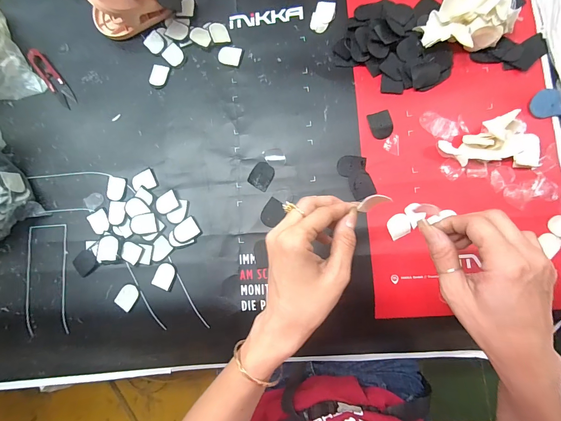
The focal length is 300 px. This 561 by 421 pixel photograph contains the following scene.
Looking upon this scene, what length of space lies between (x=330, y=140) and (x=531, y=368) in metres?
0.281

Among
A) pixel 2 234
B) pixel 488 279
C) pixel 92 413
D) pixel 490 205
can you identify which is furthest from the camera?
pixel 92 413

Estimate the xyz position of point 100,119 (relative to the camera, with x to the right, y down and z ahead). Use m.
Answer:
(-0.246, -0.124, 0.404)

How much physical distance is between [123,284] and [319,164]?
0.290 metres

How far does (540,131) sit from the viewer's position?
345mm

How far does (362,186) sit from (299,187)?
0.077 meters

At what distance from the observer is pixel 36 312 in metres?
0.382

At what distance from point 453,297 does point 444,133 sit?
0.209 meters

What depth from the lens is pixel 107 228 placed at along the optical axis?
0.382 m

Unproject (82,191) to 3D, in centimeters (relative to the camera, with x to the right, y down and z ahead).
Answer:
(-26.1, -2.5, 39.1)

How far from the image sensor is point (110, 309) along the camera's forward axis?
372 millimetres

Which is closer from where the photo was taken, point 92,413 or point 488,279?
point 488,279

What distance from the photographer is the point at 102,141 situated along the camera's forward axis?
40.0 cm

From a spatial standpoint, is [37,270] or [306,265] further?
[37,270]

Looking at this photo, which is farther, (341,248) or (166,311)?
(166,311)

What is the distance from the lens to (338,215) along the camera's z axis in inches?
9.99

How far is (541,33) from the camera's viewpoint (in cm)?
35.5

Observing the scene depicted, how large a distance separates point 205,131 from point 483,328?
352mm

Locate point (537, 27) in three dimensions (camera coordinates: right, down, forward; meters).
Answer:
(0.312, -0.222, 0.359)

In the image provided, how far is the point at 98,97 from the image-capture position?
1.328 ft

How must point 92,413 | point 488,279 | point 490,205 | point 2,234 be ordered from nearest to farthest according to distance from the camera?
point 488,279
point 490,205
point 2,234
point 92,413

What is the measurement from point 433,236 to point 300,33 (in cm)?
30.7

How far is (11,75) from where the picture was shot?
0.405 metres
